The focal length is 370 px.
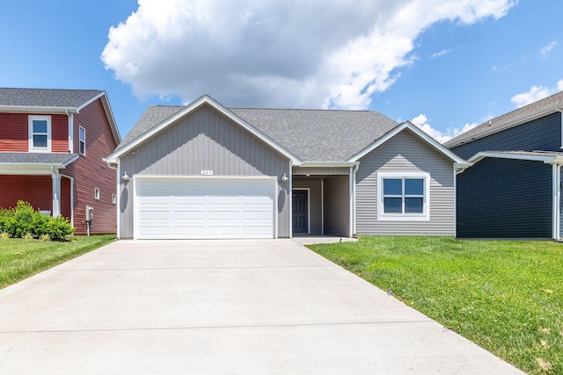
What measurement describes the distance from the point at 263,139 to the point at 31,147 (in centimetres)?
1077

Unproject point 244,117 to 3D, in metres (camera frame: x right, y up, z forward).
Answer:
(-1.74, 3.28, 17.30)

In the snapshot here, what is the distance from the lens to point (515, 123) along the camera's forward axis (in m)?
16.6

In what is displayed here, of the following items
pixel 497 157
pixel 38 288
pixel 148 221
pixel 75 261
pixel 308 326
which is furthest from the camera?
pixel 497 157

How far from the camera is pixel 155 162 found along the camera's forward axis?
12641 millimetres

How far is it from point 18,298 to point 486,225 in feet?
57.7

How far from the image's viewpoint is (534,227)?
14.4m

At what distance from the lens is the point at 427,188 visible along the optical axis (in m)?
13.8

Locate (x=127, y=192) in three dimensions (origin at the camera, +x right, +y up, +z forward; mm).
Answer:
(-5213, -178, 12547)

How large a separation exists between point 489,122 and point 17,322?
72.4 feet

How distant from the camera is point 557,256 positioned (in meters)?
8.76

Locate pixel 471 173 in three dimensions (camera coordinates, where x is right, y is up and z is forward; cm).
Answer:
(917, 68, 1789)

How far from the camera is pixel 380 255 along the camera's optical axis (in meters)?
8.41

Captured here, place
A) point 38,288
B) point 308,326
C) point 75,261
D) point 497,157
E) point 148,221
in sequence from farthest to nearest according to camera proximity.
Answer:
point 497,157, point 148,221, point 75,261, point 38,288, point 308,326

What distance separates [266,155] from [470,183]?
10.9m

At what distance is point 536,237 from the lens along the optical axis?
14133mm

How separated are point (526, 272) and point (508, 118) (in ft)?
47.8

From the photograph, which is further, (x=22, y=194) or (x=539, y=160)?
(x=22, y=194)

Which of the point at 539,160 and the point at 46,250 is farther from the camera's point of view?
the point at 539,160

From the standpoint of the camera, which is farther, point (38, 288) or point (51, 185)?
point (51, 185)

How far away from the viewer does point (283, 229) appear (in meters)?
13.1

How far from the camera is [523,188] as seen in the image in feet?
48.6

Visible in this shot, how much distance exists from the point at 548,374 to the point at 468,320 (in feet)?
4.04
